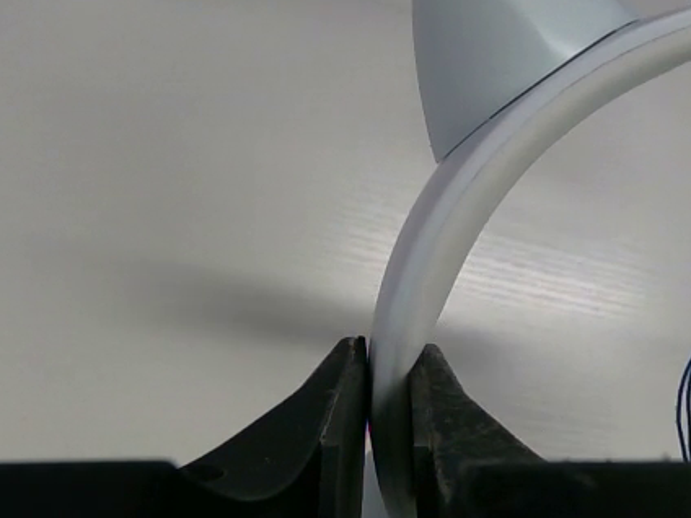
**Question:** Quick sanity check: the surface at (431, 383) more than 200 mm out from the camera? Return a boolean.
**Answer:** False

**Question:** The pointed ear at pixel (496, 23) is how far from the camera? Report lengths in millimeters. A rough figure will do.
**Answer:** Around 124 mm.

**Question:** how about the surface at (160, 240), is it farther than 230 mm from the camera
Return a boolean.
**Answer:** True

